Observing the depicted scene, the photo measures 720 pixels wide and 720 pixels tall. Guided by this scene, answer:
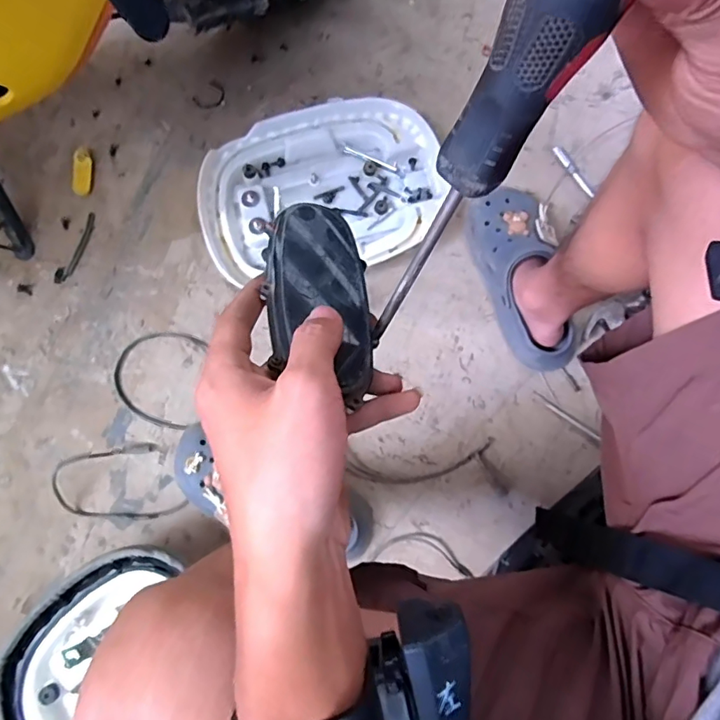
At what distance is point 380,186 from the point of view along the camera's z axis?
756 mm

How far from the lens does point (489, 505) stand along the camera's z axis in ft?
2.205

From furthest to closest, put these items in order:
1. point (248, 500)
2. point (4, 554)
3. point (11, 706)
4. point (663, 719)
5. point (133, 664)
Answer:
point (4, 554)
point (11, 706)
point (663, 719)
point (133, 664)
point (248, 500)

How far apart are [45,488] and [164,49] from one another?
70.5 cm

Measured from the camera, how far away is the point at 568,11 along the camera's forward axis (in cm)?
13.7

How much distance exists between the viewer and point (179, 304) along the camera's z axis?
0.737 metres

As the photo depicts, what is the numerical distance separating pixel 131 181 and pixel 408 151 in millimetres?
434

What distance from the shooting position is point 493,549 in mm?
656

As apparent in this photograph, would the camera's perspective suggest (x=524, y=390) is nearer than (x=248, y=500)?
No

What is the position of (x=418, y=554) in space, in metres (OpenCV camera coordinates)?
(0.077, 0.254, 0.658)

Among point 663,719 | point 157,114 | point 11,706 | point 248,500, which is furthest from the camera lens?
point 157,114

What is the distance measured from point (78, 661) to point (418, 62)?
0.926 m

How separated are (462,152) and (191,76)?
0.806 metres

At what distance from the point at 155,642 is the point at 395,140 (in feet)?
2.333

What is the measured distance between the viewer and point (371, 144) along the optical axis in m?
0.760

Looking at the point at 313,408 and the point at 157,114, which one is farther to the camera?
the point at 157,114

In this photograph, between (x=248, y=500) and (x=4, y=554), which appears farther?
(x=4, y=554)

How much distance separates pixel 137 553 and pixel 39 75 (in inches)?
22.01

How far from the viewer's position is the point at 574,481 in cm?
67.9

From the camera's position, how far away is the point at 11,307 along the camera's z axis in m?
0.745

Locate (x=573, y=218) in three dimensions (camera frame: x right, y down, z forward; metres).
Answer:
(0.317, -0.210, 0.747)

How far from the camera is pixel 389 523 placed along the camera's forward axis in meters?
0.668

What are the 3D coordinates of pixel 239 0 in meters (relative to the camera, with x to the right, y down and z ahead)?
(-0.150, -0.449, 0.628)
